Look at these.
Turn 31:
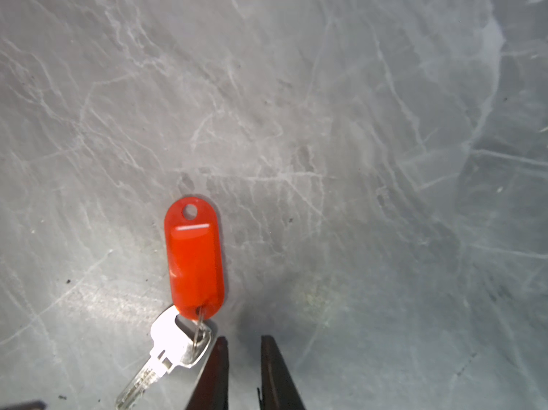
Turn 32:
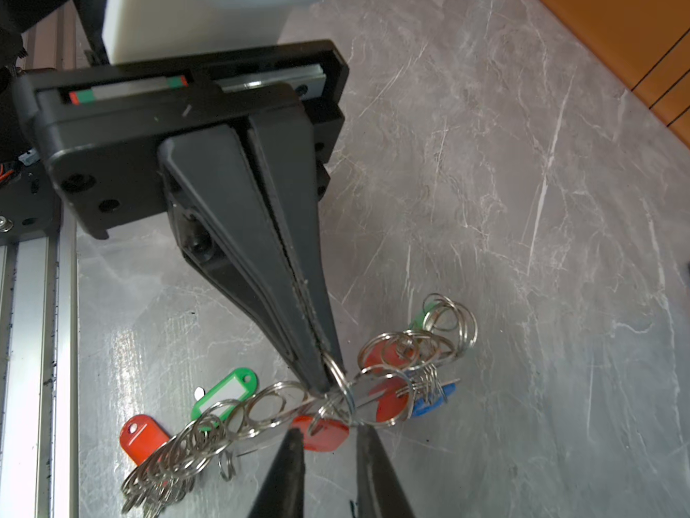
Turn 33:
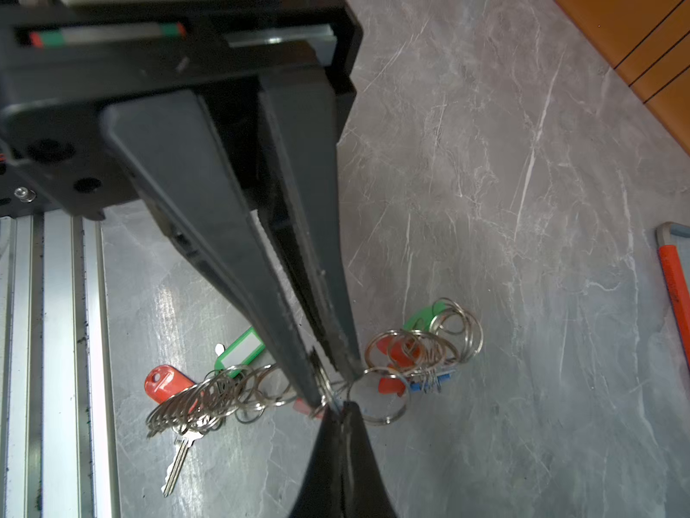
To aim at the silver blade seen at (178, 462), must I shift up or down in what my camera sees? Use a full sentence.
For the jaws to point directly at the silver blade seen at (178, 462), the camera frame direction is down.
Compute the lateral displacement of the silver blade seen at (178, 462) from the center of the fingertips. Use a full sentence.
For the fingers to line up with the silver blade seen at (178, 462), the hand should shift 0.111 metres left.
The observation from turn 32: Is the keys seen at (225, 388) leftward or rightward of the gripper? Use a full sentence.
To bring the tool in line with the keys seen at (225, 388), nudge it left.
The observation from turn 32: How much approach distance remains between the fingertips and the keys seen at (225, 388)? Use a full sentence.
Depth-wise, along the approach, the keys seen at (225, 388) lie in front of the fingers by 0.119 metres.
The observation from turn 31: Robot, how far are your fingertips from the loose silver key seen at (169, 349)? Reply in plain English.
Straight-line range from the fingertips to the loose silver key seen at (169, 349): 0.035 metres.
